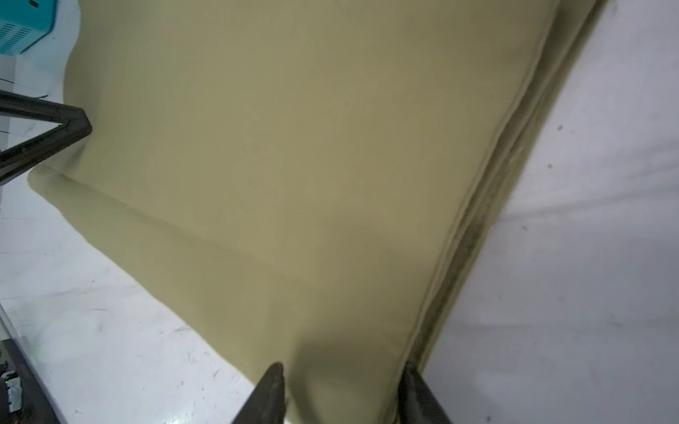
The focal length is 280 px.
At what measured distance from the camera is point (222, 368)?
0.502ft

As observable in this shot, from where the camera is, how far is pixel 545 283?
0.083 m

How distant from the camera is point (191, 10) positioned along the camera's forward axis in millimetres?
153

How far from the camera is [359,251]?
0.325 feet

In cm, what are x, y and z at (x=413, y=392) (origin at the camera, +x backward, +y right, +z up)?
(-7.6, 2.1, -4.7)

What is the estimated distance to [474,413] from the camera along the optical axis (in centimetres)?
9.0

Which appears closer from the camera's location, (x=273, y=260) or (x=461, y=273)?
(x=461, y=273)

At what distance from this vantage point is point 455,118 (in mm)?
88

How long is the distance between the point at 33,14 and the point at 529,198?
53.2 centimetres

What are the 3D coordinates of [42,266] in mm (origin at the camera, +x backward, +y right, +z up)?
(-330, -356, -61)

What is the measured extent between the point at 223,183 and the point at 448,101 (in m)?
0.101

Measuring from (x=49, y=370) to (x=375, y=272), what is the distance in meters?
0.413

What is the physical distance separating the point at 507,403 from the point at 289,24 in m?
0.151

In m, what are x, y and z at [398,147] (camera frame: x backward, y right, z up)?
(-0.093, 0.020, 0.020)

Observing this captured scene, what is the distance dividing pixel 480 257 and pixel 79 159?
32.0cm

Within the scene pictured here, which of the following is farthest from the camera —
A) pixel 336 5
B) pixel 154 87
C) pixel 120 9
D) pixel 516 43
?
pixel 120 9

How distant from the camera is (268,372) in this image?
0.085 metres

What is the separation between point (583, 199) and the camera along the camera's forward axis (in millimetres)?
79

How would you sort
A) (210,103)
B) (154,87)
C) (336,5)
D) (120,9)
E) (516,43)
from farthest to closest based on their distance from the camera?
(120,9) → (154,87) → (210,103) → (336,5) → (516,43)

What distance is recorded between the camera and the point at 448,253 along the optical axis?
0.090 m

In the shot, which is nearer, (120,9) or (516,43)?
(516,43)

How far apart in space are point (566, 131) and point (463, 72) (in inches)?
1.35

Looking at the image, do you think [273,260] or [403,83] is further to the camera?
[273,260]
